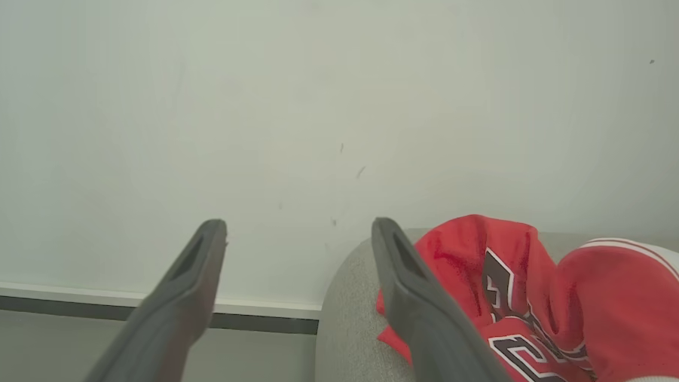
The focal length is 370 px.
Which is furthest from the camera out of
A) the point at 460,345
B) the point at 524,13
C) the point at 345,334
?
the point at 524,13

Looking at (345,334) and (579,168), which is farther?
(579,168)

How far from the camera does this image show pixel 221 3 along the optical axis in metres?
0.472

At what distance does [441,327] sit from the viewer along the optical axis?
0.244 feet

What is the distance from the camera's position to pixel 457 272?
1.026 ft

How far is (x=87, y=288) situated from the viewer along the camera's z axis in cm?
62.3

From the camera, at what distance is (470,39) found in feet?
1.659

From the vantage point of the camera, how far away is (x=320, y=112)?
0.532m

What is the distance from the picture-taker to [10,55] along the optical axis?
47.1 centimetres

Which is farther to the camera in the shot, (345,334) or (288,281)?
(288,281)

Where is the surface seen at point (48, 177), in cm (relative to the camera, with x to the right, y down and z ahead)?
(-46.4, -2.3, 54.0)

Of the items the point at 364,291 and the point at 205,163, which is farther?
the point at 205,163

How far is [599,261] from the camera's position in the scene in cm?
21.8

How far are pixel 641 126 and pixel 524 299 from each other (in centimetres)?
45.9

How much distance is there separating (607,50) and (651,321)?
46.7cm

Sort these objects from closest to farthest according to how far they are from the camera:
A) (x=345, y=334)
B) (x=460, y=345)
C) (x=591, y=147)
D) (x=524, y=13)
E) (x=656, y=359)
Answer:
(x=460, y=345)
(x=656, y=359)
(x=345, y=334)
(x=524, y=13)
(x=591, y=147)

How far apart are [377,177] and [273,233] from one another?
0.637ft

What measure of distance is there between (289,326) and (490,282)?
483mm

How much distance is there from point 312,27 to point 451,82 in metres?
0.203

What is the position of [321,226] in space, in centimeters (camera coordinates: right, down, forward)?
(-3.1, 5.9, 60.1)

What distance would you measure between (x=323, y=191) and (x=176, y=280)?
49.5 cm

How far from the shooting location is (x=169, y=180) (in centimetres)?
55.5

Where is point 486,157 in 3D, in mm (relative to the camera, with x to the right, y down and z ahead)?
(220, -49, 572)
